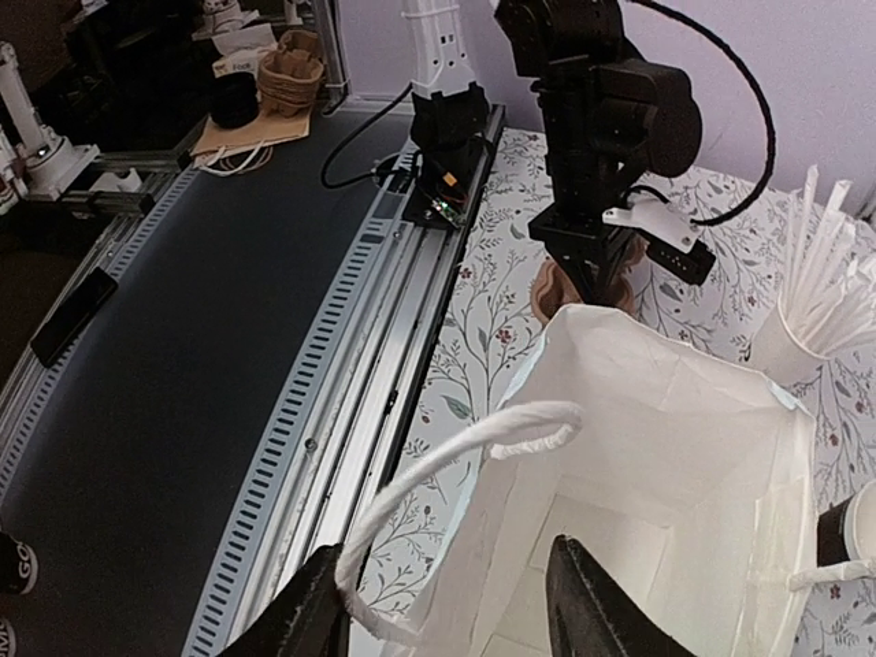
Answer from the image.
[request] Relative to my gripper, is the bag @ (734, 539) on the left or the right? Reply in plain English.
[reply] Right.
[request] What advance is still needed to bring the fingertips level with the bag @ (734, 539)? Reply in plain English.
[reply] The bag @ (734, 539) is 0.058 meters ahead.
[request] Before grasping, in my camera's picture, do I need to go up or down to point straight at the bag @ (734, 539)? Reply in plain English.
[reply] In the picture, down.
